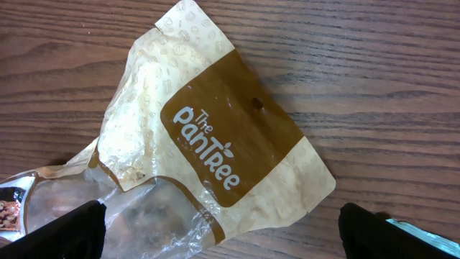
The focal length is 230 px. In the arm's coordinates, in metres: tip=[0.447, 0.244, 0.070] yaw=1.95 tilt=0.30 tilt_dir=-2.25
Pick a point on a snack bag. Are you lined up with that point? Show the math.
Snack bag: pixel (202, 168)
Where the gripper would land: (238, 176)
Gap right in the picture ≈ -0.022 m
Gap up in the picture ≈ 0.004 m
Picture right, in the arm's axes = (cos(yaw), sin(yaw)) = (cos(1.95), sin(1.95)) = (-0.370, 0.929)
Picture up, in the arm's axes = (-sin(yaw), cos(yaw)) = (-0.929, -0.370)
Move = gap right × picture right + gap up × picture up = -0.022 × (-0.370, 0.929) + 0.004 × (-0.929, -0.370) = (0.004, -0.022) m
Target = tip + move = (0.447, 0.244) + (0.004, -0.022) = (0.451, 0.222) m
Length of the move = √(0.004² + (-0.022)²) = 0.022 m
Lined up (within 0.02 m)? 0.022 ≥ 0.02, so no
